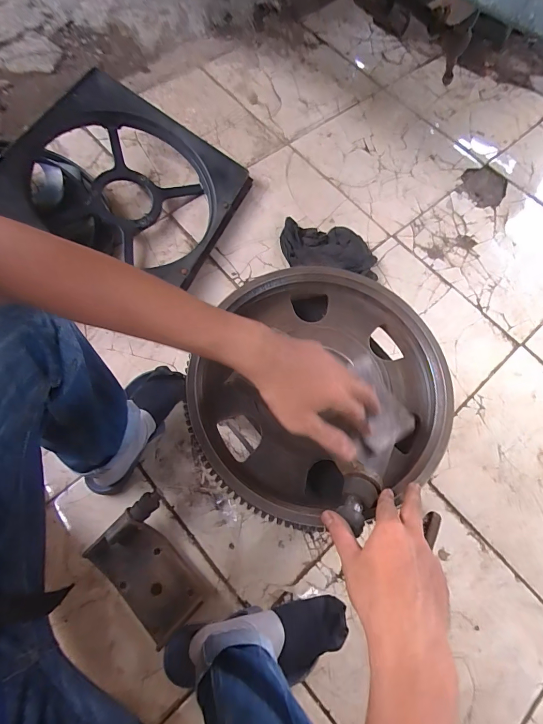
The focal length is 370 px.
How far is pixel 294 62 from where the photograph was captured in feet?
3.695

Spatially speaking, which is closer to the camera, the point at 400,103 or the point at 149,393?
the point at 149,393

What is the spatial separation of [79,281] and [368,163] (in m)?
0.994

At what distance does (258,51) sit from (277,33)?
0.085 meters

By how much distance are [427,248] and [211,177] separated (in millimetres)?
574

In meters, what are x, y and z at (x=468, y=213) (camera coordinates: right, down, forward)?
(0.535, -0.403, 1.002)

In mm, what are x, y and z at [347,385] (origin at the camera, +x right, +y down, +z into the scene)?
(75, 23, 365)

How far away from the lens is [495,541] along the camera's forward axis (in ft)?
2.322

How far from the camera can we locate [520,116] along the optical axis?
1.103m

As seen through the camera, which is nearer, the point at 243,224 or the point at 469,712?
the point at 469,712

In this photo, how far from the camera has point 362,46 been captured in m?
1.153

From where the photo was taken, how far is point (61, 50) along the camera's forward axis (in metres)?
0.969

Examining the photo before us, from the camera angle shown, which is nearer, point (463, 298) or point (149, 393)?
point (149, 393)

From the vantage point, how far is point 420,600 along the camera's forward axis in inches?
10.09

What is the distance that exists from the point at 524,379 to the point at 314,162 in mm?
754

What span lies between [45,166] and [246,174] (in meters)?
0.453

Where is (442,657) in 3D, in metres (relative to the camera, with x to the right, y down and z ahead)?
(0.111, 0.191, 0.240)

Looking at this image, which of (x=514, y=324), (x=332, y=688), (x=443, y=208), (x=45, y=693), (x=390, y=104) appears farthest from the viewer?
(x=390, y=104)

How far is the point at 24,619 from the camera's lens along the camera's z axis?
0.368 meters

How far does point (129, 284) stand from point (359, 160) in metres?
0.965

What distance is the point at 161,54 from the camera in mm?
1016

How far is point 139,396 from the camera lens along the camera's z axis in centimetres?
72.4

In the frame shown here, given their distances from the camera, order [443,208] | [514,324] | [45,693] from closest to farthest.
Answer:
[45,693], [514,324], [443,208]
